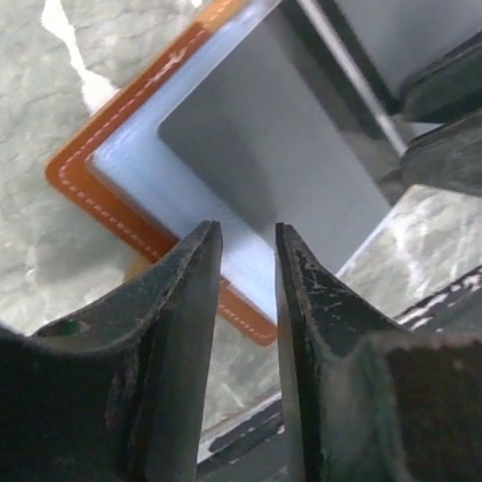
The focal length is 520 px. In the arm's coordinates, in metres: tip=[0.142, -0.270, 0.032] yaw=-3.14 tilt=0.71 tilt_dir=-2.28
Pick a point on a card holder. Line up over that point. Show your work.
Card holder: at (302, 150)
Where the gripper would land: (248, 219)
Offset right in the picture ~ 0.019 m
Offset up in the picture ~ 0.020 m
Picture right, in the arm's axes = (cos(yaw), sin(yaw)) = (cos(-3.14), sin(-3.14)) = (-1.000, -0.002)
Picture up, in the arm's axes = (-sin(yaw), cos(yaw)) = (0.002, -1.000)
Move = offset right * picture right + offset up * picture up = 0.019 * (-1.000, -0.002) + 0.020 * (0.002, -1.000) = (-0.019, -0.020) m
New position = tip + move = (0.142, -0.270) + (-0.019, -0.020) = (0.123, -0.290) m
Distance to move = sqrt((-0.019)**2 + (-0.020)**2) = 0.028 m
Lined up to begin with (within 0.02 m)? 0.028 >= 0.02, so no
